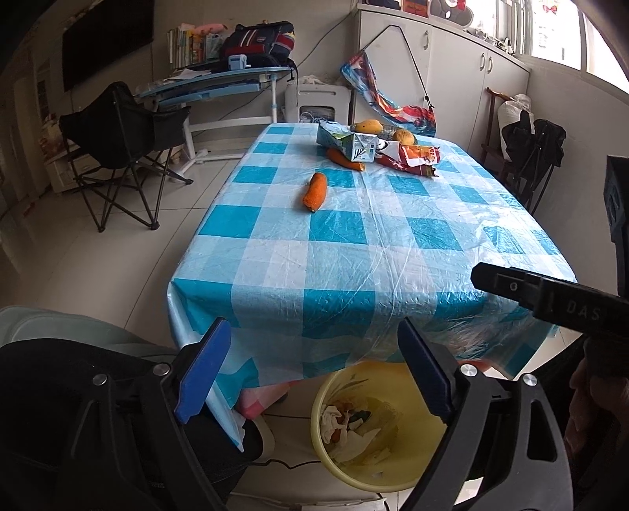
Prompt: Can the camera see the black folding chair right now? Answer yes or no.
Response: Yes

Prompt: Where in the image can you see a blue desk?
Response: (220, 83)

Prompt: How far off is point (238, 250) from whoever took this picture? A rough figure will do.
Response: About 206 mm

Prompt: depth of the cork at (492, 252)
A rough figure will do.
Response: Not in the image

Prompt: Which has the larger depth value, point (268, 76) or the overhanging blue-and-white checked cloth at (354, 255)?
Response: Point (268, 76)

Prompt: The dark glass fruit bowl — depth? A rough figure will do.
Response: No dark glass fruit bowl in this image

